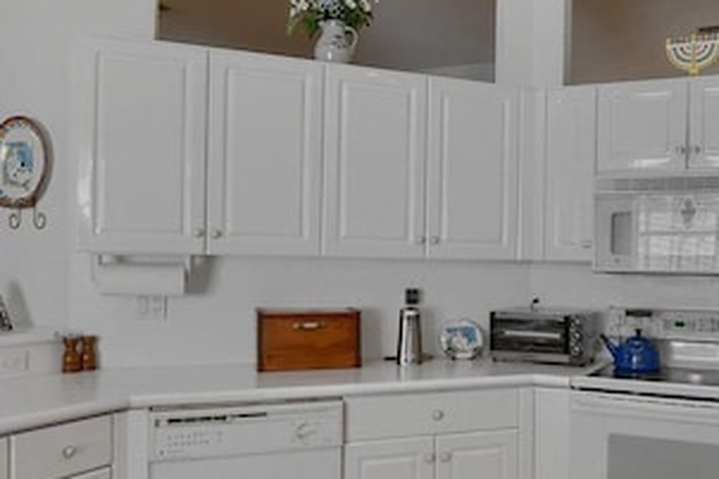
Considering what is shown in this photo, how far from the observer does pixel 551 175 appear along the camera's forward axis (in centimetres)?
308

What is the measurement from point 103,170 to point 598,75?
13.0ft

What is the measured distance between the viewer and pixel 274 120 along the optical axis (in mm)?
2901

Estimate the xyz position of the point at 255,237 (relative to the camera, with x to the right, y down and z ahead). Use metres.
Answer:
(-0.37, 0.00, 2.87)

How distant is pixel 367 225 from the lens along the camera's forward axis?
2.97 meters

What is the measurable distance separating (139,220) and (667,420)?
2067mm

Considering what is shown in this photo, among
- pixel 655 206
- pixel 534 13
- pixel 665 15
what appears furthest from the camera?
pixel 665 15

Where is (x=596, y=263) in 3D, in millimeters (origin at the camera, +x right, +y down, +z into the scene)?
(1038, 104, 2933)

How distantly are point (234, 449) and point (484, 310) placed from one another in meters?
1.40

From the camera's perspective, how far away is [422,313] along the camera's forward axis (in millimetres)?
3346

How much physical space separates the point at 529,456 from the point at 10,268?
2.21 m

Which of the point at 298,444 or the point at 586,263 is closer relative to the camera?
the point at 298,444

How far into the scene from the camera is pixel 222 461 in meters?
2.47

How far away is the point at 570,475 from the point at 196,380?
4.73ft

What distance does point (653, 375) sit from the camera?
8.73ft

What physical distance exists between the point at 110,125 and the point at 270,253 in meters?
0.71

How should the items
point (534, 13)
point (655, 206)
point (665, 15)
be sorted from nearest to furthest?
point (655, 206)
point (534, 13)
point (665, 15)

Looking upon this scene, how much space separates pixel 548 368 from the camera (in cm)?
285

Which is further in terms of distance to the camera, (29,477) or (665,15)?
(665,15)

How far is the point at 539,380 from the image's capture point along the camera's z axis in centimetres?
269

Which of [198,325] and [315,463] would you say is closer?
[315,463]

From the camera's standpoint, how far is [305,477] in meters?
2.53

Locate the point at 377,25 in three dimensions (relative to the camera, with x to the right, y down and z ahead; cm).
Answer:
(16, -142, 481)
